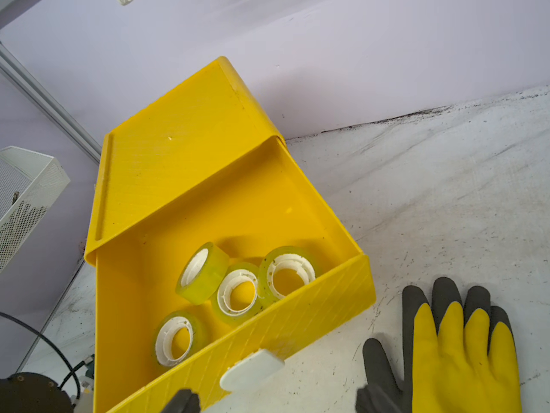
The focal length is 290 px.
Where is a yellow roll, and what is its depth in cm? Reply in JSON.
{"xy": [181, 319], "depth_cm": 23.4}
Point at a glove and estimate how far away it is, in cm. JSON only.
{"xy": [458, 399], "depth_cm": 24.9}
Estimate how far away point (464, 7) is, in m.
0.374
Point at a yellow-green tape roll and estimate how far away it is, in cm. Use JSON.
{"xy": [203, 272], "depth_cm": 22.4}
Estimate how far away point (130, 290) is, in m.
0.259
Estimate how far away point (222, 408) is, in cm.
35.5
